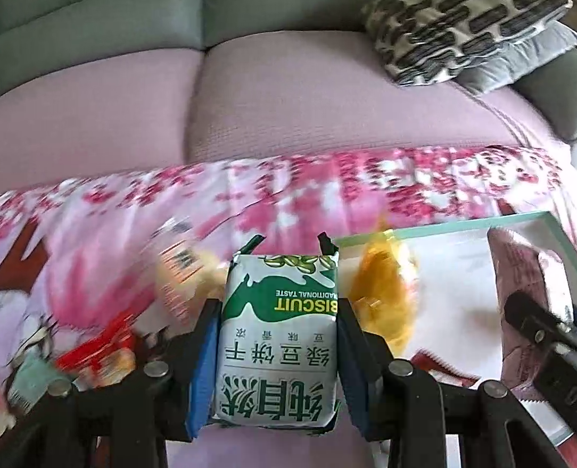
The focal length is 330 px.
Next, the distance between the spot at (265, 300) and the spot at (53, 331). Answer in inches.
Roughly 10.0 in in a straight line.
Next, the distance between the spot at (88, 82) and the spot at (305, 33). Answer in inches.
Roughly 22.1 in in a straight line.
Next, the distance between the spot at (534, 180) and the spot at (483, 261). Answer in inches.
Roughly 8.7 in in a straight line.
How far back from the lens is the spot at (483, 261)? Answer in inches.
Maybe 11.7 in.
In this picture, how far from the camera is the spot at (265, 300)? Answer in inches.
It's 4.2 in away.
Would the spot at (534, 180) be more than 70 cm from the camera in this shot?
no
